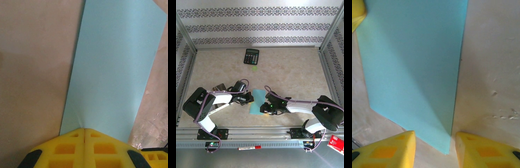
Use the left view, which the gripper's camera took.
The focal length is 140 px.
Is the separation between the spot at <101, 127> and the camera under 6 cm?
No
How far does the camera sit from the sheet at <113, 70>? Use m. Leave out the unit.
0.096
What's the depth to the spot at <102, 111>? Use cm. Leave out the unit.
10.3
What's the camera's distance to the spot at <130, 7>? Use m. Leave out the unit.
0.086
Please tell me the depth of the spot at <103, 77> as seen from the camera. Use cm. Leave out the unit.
9.1
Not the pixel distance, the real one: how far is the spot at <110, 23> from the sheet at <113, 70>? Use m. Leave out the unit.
0.031
